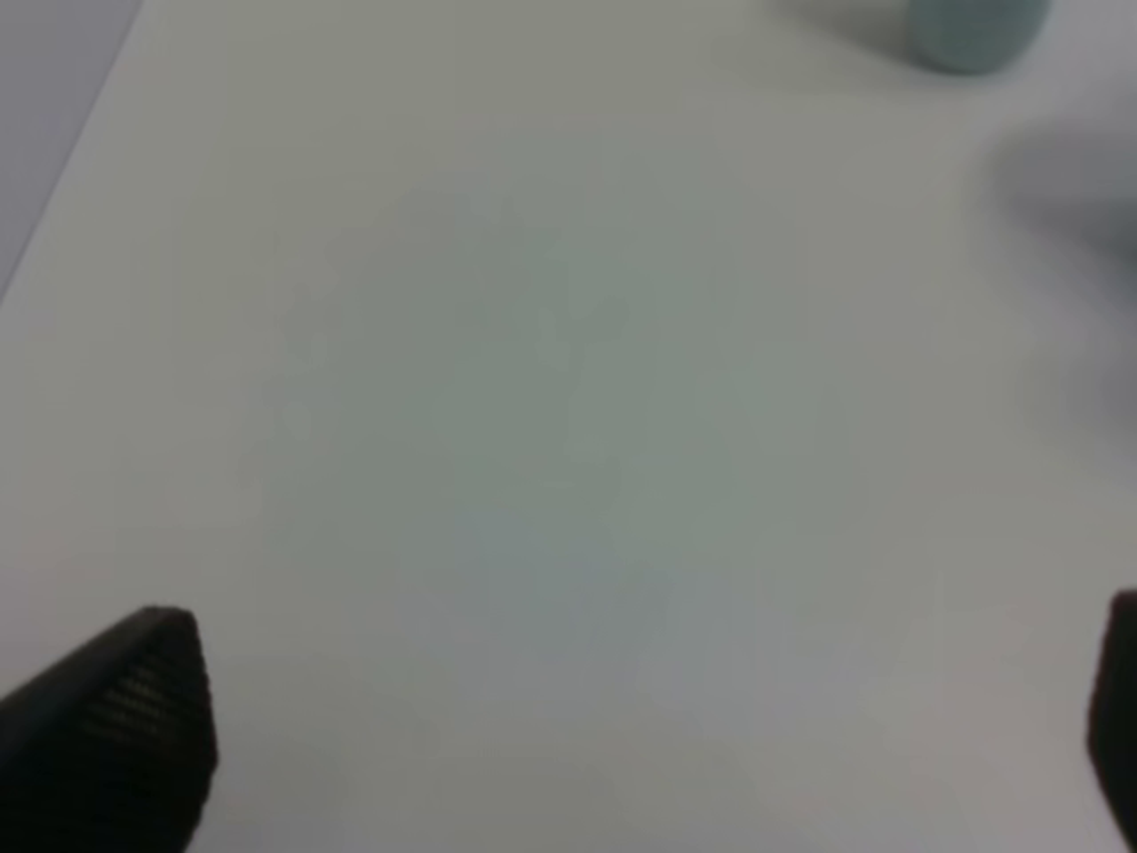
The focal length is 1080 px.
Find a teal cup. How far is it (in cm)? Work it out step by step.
Pixel: (969, 32)
Edges: (905, 38), (1034, 38)
Size in pixels = 1034 - 905 = 129 px
Actual size ~ 5.8 cm
Distance from the camera = focal length * actual size / size in pixels = 1080 * 5.8 / 129 = 48.6 cm
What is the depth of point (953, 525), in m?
0.363
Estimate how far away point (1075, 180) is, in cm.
46.6
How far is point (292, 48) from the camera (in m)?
0.566
